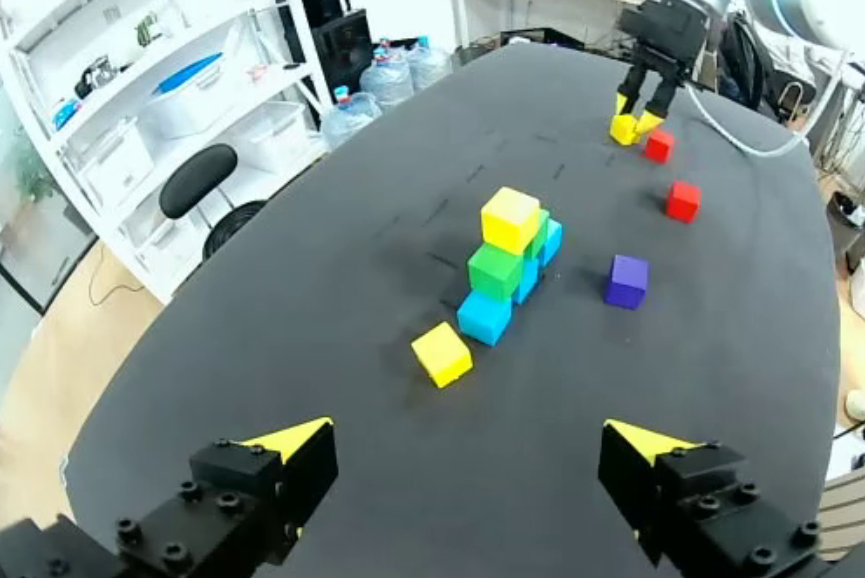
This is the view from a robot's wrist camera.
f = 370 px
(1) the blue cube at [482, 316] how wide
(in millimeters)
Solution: About 36 mm.
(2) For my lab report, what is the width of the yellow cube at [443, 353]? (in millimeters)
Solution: About 31 mm.
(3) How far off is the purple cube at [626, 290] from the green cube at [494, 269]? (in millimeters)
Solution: About 112 mm.
